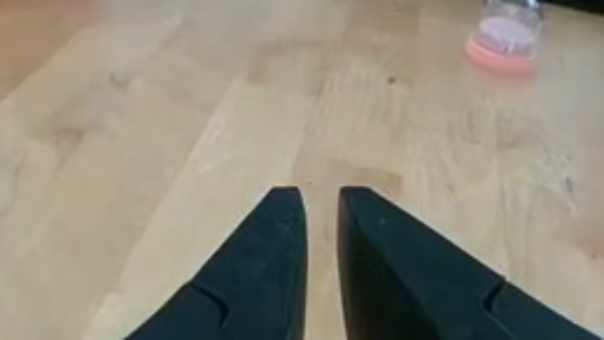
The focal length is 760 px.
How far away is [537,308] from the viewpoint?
73 mm

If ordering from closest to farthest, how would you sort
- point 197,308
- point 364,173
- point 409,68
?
point 197,308, point 364,173, point 409,68

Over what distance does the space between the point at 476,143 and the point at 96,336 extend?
0.220m

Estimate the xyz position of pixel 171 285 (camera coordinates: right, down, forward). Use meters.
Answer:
(-0.047, 0.040, 0.272)

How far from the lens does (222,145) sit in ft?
1.145

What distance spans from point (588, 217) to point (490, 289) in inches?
11.80

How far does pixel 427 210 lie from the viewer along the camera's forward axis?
33.5 cm

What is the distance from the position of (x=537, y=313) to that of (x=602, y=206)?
0.315 meters

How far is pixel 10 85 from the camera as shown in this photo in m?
0.356

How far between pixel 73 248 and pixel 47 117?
0.089m

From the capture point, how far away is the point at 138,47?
411mm

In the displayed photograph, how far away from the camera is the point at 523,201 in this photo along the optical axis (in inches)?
14.00

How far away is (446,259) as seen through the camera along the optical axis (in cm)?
8.3

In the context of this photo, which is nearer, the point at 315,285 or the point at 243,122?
the point at 315,285

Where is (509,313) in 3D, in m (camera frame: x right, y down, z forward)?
(0.018, 0.013, 0.071)

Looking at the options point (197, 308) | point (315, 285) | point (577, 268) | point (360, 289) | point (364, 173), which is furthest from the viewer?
point (364, 173)

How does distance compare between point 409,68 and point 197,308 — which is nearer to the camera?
point 197,308

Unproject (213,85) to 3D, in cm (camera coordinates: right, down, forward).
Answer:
(-4.7, -4.5, 39.1)

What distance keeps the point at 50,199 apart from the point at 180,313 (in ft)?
0.801

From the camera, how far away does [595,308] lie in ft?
1.000

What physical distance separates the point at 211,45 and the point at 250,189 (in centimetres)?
13.2

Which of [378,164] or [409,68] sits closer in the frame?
[378,164]

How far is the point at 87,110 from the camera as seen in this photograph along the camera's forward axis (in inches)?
13.78
